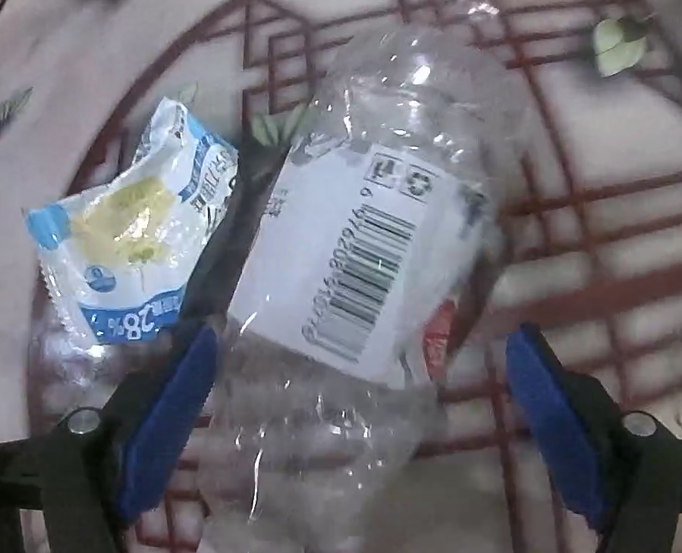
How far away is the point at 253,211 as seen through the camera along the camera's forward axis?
179 millimetres

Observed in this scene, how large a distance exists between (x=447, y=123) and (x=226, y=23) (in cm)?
17.0

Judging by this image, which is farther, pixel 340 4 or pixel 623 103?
pixel 340 4

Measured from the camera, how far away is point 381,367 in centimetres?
10.6

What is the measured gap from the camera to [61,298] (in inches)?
5.95

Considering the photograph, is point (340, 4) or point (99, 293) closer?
point (99, 293)

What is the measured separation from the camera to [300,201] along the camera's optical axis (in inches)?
4.24

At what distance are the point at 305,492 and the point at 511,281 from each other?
93 millimetres

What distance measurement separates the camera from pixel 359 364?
0.345 feet

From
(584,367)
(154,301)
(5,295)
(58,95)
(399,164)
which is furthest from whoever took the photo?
(58,95)

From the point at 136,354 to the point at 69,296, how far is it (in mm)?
37

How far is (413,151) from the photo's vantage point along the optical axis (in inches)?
3.98

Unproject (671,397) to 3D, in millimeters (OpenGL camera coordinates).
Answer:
(110, -46, -126)

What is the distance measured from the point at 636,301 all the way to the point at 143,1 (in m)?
0.31

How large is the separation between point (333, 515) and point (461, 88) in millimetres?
116

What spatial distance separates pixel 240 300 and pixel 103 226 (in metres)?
0.09

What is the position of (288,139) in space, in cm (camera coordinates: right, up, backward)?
(-2.2, 5.6, -18.4)

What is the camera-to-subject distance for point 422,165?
101mm

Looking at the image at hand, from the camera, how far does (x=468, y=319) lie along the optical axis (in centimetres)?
15.0

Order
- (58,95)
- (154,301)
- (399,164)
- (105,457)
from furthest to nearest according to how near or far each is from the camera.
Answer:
(58,95) > (154,301) > (399,164) > (105,457)

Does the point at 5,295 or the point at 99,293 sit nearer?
the point at 99,293

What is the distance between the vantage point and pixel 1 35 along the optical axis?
11.23 inches

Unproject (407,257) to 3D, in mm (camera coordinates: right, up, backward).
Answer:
(15, 4, -101)
